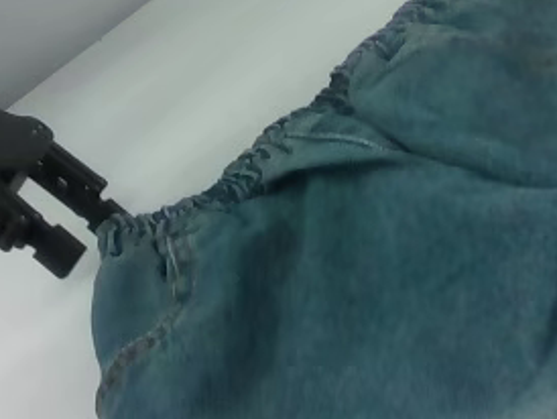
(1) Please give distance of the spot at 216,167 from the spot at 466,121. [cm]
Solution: Around 16.8 centimetres.
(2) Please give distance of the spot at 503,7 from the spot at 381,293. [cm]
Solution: Around 17.9 centimetres.
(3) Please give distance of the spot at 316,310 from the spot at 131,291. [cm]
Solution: Around 10.2 centimetres.
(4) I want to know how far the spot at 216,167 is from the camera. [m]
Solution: Around 0.669 metres.
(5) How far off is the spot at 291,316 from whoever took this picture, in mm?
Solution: Around 517 millimetres.
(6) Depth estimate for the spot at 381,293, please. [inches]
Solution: Around 19.6 inches.
